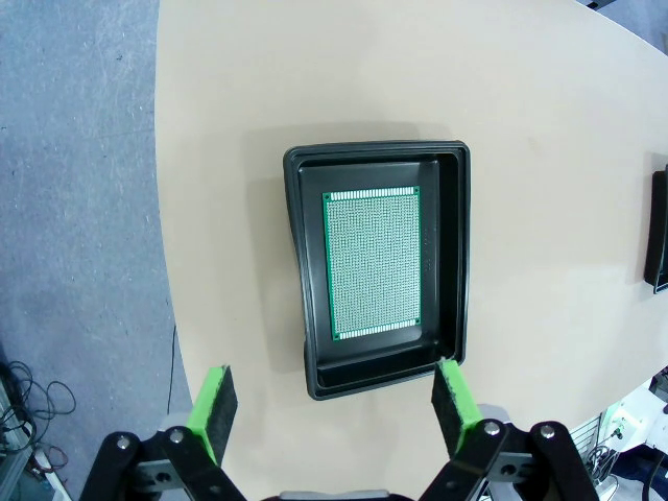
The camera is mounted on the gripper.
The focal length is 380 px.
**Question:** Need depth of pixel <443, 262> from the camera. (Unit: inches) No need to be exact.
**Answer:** 12 in

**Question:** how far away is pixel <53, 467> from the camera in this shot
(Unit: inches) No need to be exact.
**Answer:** 44 in

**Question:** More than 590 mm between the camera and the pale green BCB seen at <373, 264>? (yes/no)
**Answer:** no

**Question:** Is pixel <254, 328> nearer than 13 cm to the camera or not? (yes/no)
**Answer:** no

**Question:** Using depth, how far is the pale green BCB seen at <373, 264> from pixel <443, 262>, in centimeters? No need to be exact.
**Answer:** 6 cm

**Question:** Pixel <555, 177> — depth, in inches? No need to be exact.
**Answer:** 13 in

